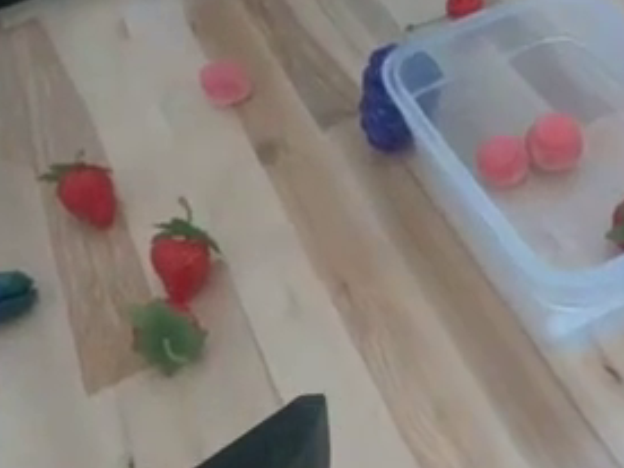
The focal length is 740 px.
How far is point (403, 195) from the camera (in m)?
0.428
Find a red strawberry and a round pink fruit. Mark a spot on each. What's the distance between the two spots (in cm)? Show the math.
Red strawberry: at (84, 179), depth ≈ 42.8 cm
Round pink fruit: at (557, 134), depth ≈ 40.7 cm
Difference across the image ≈ 27.3 cm
Depth difference = 42.8 - 40.7 = 2.1 cm
Straight-line distance = √(difference across the image² + depth difference²) = √(27.3² + 2.1²) = 27.4 cm
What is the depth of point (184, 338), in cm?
36.2
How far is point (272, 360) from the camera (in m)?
0.374
